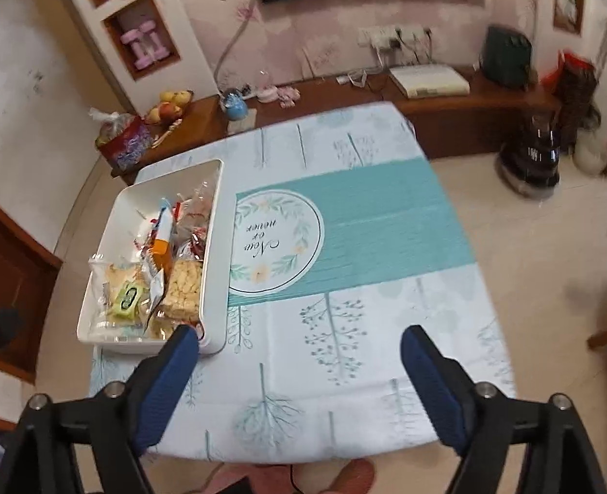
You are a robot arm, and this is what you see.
What's the distance from my viewpoint to point <419, 481>? Use cm. A rough figure will do. Number only.
70
Let me know the depth of point <181, 282>. Use cm. A rough figure will do. Number only.
37
Estimate the distance from the camera to point <116, 181>. Use cm. A rough figure will do. Number only.
194
